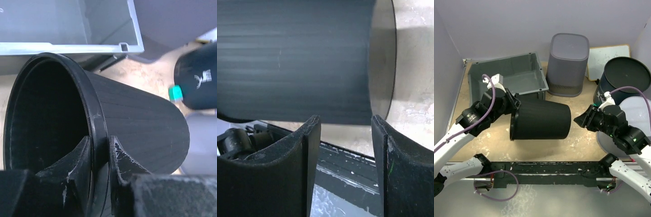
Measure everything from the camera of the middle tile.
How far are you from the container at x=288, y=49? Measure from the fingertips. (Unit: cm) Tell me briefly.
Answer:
The container at x=288, y=49 lies roughly 10.9 cm from the fingertips.
